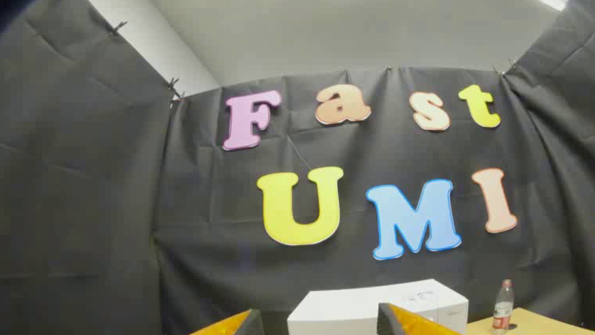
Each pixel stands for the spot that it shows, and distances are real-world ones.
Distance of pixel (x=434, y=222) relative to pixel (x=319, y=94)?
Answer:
Close to 88.5 centimeters.
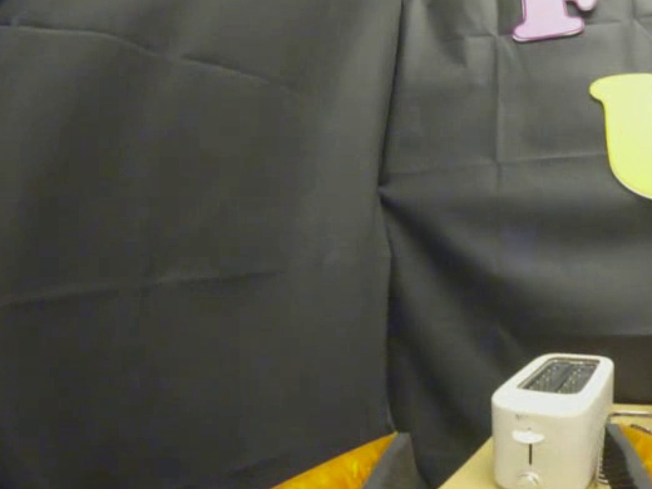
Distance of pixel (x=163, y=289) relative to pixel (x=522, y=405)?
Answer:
Close to 55.8 centimeters.
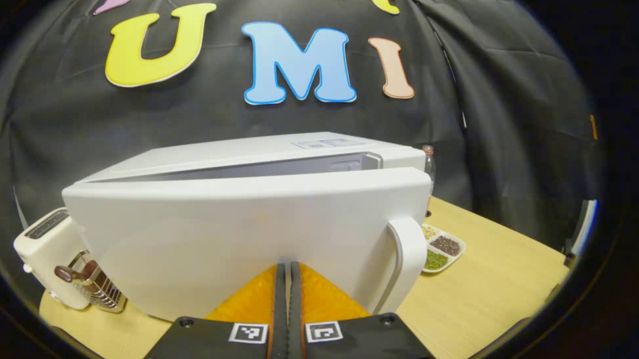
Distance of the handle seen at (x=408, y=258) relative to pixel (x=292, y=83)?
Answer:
Close to 57.7 centimeters.
